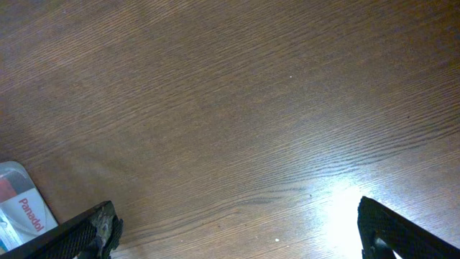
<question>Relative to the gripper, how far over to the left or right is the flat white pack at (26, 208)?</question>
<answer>Left: 0.260 meters</answer>
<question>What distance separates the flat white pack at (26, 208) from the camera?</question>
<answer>0.297 meters</answer>
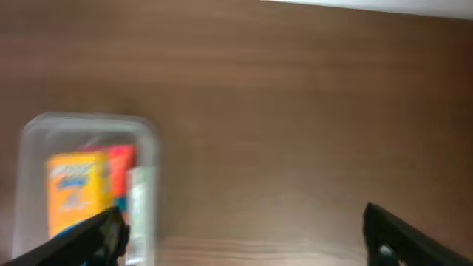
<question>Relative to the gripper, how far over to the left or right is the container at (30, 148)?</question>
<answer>Left: 0.234 meters</answer>
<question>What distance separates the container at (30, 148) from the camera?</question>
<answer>0.272 meters</answer>
